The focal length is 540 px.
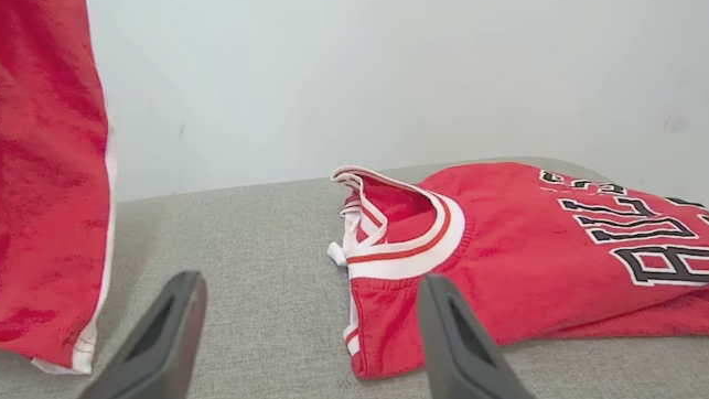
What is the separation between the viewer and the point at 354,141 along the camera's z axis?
770 millimetres

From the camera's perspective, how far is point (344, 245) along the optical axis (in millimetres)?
333

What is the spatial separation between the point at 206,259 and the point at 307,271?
7.1 centimetres

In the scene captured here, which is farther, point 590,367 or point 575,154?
point 575,154

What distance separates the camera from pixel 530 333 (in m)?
0.269

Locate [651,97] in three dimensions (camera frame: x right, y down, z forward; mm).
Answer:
(440, -151, 841)

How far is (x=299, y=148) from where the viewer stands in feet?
2.493

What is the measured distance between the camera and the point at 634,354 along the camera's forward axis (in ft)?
0.907

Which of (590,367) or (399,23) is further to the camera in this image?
(399,23)

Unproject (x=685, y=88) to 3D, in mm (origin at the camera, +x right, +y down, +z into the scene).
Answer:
(494, -165, 847)

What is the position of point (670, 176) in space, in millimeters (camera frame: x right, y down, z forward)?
(516, -35, 922)

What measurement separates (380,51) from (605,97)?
0.351m

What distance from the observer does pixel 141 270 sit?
34.5 centimetres

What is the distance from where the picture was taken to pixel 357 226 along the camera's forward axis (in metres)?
0.350

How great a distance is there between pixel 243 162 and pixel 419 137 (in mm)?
253

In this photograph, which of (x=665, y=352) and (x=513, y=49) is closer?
(x=665, y=352)

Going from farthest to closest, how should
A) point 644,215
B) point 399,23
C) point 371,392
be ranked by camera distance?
point 399,23 > point 644,215 > point 371,392

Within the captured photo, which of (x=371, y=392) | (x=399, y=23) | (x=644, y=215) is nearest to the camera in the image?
(x=371, y=392)

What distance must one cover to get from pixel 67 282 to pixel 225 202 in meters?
0.193

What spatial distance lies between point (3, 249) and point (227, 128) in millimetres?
490

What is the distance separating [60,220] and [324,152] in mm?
520

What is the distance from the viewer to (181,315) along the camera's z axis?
3.73 inches

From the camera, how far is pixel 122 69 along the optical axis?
67.3cm
